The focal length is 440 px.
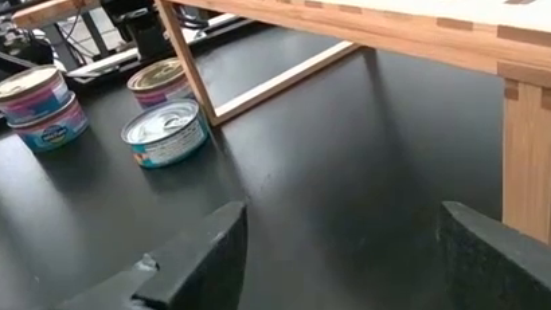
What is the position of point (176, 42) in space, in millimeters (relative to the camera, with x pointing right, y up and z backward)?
(-99, 115, -448)

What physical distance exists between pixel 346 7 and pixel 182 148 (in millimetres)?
306

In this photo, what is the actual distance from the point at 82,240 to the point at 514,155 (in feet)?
1.18

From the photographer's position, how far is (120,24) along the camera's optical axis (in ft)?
2.29

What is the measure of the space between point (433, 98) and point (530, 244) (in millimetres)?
377

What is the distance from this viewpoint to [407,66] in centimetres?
50.0

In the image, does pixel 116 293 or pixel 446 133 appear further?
pixel 446 133

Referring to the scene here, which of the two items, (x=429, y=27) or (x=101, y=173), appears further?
(x=101, y=173)

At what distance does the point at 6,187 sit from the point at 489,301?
1.876 ft

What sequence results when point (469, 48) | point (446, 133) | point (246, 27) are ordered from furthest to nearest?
point (246, 27), point (446, 133), point (469, 48)

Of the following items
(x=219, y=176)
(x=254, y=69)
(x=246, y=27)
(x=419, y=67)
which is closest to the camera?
(x=219, y=176)

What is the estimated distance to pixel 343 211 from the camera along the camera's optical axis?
33.4cm

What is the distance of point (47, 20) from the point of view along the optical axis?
159.5cm

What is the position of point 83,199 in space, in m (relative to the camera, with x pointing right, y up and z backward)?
(-0.193, -0.045, -0.454)

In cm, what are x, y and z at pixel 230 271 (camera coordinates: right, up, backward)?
(-0.9, -2.3, -8.7)

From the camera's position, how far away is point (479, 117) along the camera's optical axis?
0.38 m

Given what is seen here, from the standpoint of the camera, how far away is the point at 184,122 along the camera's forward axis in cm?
46.1

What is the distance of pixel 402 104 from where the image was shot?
43.6 centimetres

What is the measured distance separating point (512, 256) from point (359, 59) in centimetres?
50.2

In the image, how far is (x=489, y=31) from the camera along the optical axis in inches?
5.24

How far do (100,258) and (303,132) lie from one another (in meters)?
0.22

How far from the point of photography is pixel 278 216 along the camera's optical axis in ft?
1.15

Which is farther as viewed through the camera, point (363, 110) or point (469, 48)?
point (363, 110)
